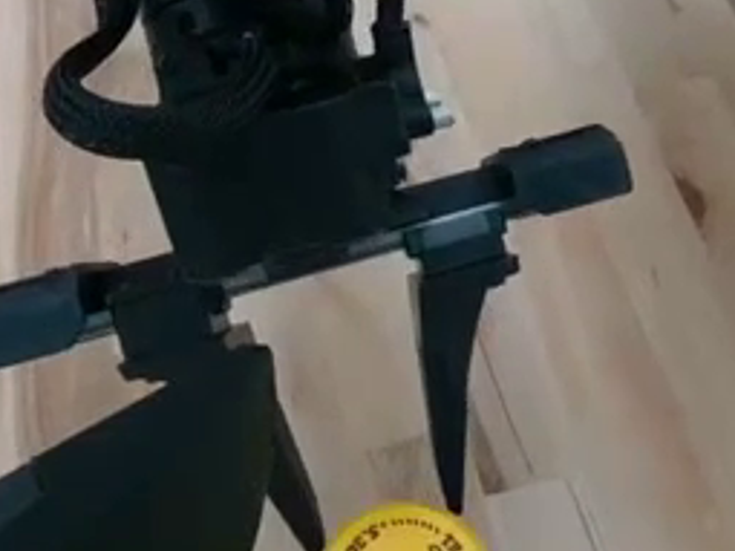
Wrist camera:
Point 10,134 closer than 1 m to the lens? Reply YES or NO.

YES

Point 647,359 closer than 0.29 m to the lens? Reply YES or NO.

NO

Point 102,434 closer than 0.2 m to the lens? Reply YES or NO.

YES

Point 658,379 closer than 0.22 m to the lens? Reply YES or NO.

NO

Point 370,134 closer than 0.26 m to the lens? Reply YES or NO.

YES

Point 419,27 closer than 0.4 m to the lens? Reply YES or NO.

NO

